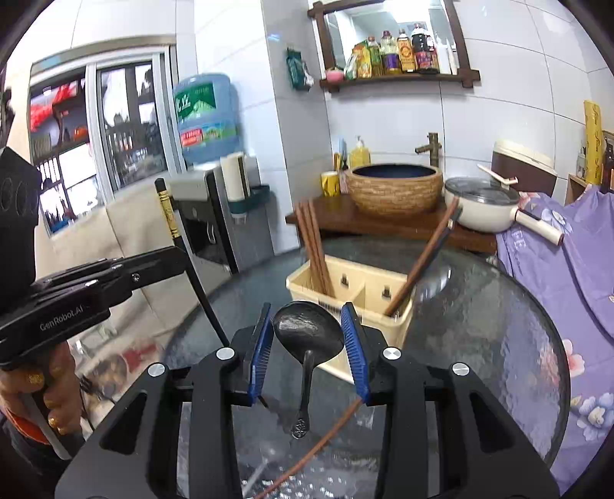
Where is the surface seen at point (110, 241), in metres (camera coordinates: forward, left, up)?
(0.760, 0.847, 0.027)

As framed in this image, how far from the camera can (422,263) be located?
0.748 feet

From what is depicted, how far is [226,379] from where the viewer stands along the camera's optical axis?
67mm

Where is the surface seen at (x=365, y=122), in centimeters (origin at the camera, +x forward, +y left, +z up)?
(102.5, -28.8, 61.8)

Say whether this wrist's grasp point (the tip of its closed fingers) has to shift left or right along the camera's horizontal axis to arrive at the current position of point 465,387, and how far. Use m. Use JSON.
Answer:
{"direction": "right", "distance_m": 0.050}

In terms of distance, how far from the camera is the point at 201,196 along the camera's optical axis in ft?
2.75

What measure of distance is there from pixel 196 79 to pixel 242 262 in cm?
81.8

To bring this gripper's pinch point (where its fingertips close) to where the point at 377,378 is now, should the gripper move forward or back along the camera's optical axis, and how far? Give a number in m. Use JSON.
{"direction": "back", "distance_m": 0.060}

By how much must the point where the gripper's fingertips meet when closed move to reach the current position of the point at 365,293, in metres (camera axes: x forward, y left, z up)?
(0.162, -0.074, -0.021)

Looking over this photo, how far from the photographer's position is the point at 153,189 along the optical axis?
907 millimetres

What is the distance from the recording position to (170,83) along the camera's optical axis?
818 millimetres

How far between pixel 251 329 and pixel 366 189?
0.74 metres

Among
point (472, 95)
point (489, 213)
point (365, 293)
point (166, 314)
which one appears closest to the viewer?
point (365, 293)

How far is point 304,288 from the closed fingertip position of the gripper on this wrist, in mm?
131

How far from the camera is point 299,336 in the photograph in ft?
0.35

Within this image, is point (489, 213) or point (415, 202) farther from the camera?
point (415, 202)

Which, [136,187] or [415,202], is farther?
[136,187]

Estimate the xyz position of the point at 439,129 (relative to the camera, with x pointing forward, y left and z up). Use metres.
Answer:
(0.847, -0.600, 0.532)

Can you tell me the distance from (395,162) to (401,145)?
0.303 ft

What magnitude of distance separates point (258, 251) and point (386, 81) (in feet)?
3.33

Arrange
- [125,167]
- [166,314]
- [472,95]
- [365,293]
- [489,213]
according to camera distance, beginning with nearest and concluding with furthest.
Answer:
[365,293] < [489,213] < [472,95] < [125,167] < [166,314]

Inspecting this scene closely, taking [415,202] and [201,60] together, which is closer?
[415,202]

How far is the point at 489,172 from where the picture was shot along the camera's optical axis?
566 mm

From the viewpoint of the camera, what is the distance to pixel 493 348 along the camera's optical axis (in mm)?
273

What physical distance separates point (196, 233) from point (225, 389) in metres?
1.10

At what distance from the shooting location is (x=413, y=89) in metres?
0.82

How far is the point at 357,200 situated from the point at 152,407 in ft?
2.80
